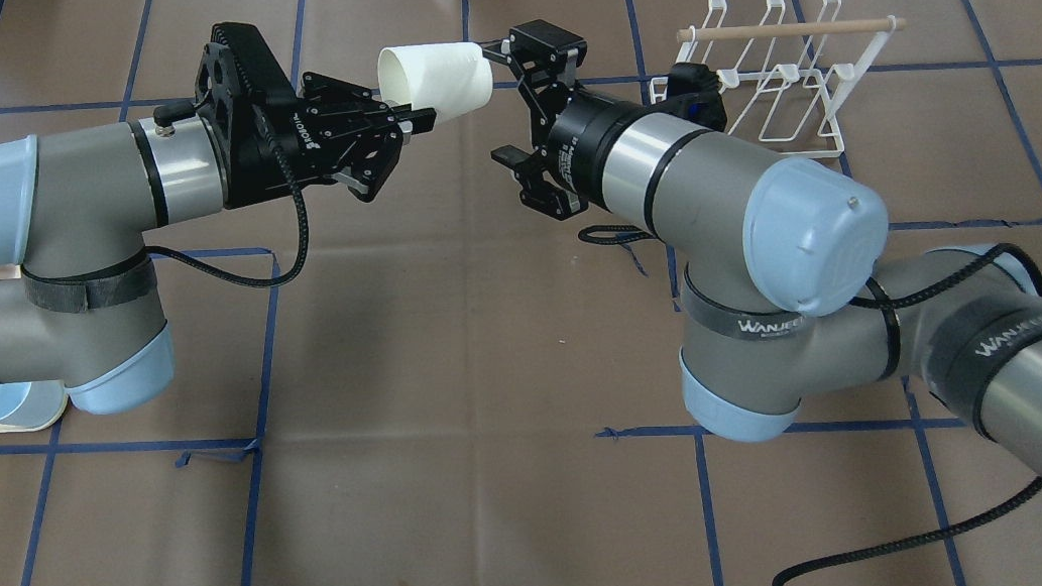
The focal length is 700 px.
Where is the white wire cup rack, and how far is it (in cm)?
(817, 64), 92.3 cm
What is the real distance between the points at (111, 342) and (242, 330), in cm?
38.5
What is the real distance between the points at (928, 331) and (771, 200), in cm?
15.1
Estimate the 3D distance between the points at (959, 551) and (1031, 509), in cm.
9.5
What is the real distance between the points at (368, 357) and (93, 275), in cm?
41.2
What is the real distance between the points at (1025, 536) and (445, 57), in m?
0.756
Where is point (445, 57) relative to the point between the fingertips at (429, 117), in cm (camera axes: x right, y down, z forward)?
1.4, -4.9, -0.4
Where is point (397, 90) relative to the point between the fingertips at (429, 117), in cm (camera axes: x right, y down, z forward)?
-3.0, -3.4, 4.7
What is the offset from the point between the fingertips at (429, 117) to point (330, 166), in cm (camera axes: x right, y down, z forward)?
-7.1, 5.1, -7.4
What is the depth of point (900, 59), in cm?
96.0
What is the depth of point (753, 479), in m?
0.749
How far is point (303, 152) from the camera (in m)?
0.520
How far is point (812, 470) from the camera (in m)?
0.754
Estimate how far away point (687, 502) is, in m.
0.748
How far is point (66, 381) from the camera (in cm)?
49.3
